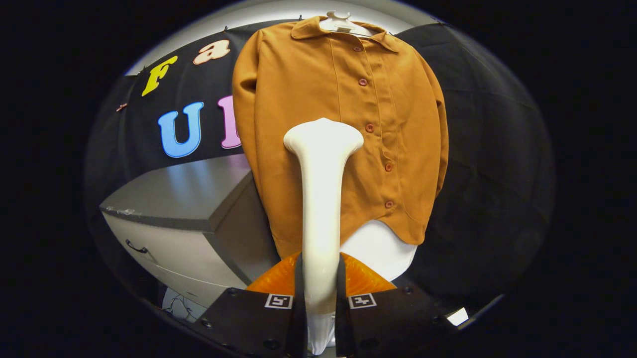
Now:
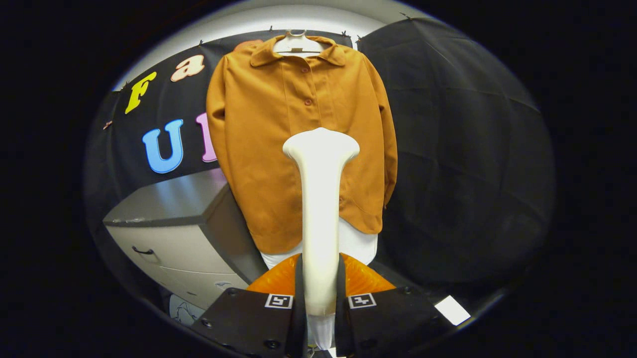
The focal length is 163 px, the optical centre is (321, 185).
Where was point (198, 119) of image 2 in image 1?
[220, 102]
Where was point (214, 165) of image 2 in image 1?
[236, 151]
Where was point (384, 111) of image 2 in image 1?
[441, 106]
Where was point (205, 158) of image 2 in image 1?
[224, 144]
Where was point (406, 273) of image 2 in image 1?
[422, 284]
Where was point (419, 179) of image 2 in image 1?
[455, 187]
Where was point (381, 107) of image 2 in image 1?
[438, 102]
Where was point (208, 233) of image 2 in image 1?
[221, 243]
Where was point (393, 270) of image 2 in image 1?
[409, 279]
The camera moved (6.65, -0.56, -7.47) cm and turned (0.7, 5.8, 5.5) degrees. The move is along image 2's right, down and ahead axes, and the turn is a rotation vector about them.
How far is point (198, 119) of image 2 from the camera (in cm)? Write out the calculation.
Match in image 1: (220, 102)
Lens distortion: too large to triangulate
Estimated depth ≈ 61.4 cm
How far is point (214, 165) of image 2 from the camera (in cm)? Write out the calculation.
Match in image 1: (236, 151)
Lens distortion: too large to triangulate
Estimated depth ≈ 75.4 cm
